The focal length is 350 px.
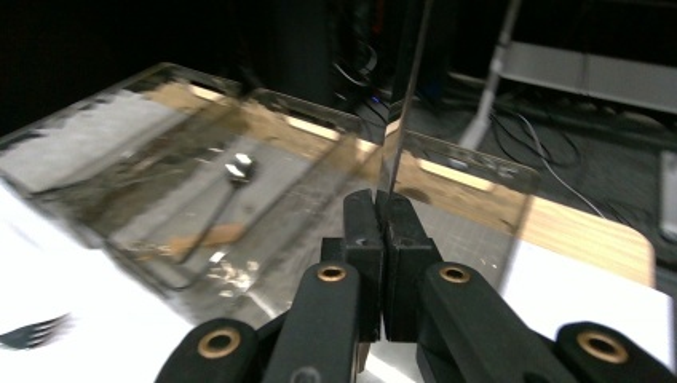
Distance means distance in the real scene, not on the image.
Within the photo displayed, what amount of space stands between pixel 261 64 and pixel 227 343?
64.85 inches

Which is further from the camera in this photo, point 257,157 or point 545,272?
point 257,157

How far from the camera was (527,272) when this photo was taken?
0.33m

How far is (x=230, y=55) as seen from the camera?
150.2 centimetres

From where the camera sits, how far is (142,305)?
1.051ft

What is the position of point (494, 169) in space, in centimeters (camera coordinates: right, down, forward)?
(15.4, -2.1, 34.3)

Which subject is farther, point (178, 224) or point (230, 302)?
point (178, 224)

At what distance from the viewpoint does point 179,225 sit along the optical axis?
1.273 feet

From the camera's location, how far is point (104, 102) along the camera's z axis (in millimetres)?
470

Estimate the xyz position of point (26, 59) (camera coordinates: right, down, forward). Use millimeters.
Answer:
(-887, -375, 981)

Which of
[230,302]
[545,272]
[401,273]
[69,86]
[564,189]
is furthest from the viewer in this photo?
[564,189]

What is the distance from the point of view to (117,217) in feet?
1.29

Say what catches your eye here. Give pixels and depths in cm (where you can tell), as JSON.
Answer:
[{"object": "thin blade", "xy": [407, 96]}, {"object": "spoon", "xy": [232, 181], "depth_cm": 43.1}]

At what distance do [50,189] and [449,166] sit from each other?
49.1 centimetres

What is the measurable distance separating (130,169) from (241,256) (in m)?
0.27

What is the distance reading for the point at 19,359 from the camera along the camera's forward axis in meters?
0.29

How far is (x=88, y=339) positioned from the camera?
30.1 cm

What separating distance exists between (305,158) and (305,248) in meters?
0.15
